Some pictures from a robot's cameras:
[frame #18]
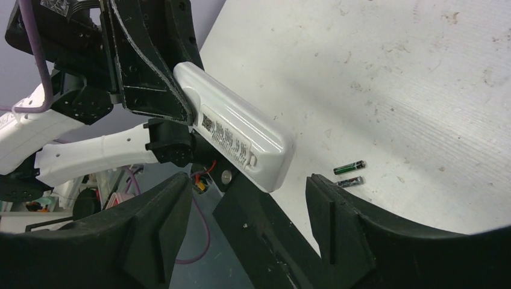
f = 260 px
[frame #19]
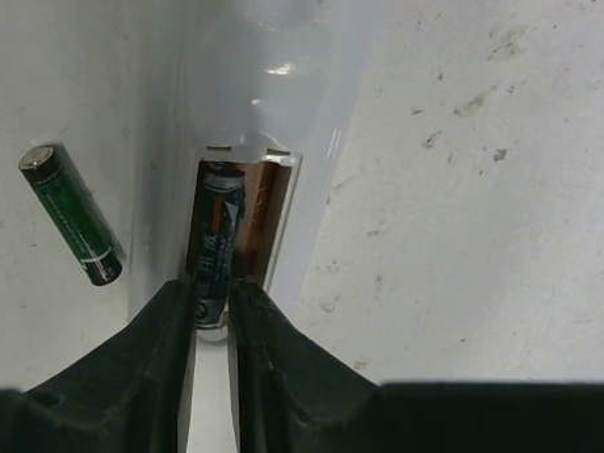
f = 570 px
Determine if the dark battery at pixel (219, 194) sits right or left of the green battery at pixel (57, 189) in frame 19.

right

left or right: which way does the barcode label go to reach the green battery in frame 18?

right

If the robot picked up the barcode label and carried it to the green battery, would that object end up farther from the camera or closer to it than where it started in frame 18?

farther

